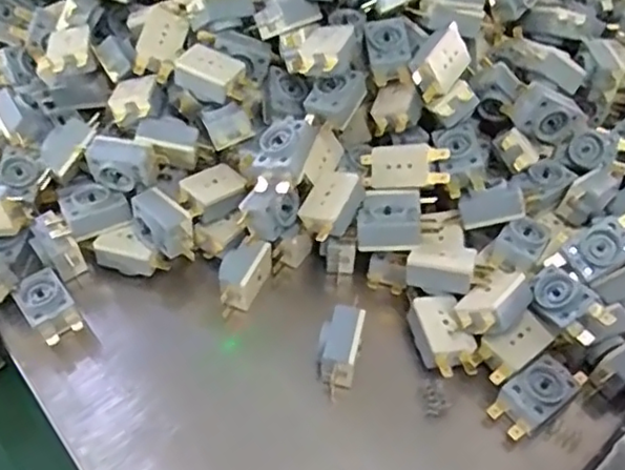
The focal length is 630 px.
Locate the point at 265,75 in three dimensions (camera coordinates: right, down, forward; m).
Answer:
(-0.031, -0.105, 0.417)

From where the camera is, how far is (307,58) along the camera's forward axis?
0.38 meters

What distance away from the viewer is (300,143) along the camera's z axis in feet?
1.24

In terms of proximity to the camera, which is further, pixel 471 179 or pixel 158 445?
pixel 471 179

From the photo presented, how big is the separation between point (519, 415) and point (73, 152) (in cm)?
29.9

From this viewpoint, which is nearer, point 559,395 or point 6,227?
point 559,395

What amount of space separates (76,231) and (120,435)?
0.12 metres

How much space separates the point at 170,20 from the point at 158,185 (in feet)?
0.37

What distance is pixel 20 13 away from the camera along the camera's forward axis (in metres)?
0.46

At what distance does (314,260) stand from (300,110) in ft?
0.32

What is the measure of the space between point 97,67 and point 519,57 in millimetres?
281

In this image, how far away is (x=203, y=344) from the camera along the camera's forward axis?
36.7 centimetres

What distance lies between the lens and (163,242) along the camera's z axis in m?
0.37

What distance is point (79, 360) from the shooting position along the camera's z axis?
14.03 inches

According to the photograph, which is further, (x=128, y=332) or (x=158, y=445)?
(x=128, y=332)

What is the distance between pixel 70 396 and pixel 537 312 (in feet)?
0.86

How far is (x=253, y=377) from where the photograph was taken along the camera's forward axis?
346mm

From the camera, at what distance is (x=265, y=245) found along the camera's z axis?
38.1 centimetres

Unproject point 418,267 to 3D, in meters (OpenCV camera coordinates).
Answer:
(0.062, 0.019, 0.369)

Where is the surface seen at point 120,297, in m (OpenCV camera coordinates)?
(-0.120, 0.039, 0.395)

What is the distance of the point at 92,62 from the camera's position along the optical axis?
1.337 ft
